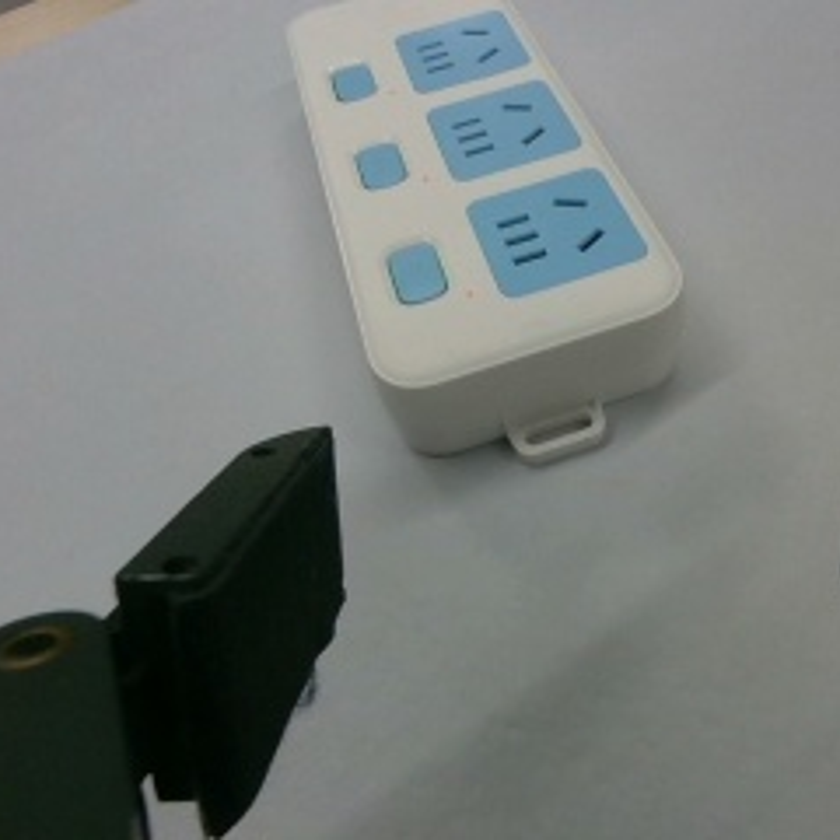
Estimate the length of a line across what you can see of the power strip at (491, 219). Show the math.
True size ≈ 6.9 cm
Edges: (345, 256), (627, 186)
Size in the image = sqrt((627 - 345)^2 + (256 - 186)^2) = 291 px
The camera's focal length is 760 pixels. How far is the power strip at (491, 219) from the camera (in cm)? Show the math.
Depth = focal length * true size / size in the image = 760 * 6.9 / 291 = 18.0 cm
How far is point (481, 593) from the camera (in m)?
0.16
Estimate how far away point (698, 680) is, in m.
0.14
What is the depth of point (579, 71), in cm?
26.4
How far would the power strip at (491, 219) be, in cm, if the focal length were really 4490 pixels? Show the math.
Depth = focal length * true size / size in the image = 4490 * 6.9 / 291 = 106.5 cm
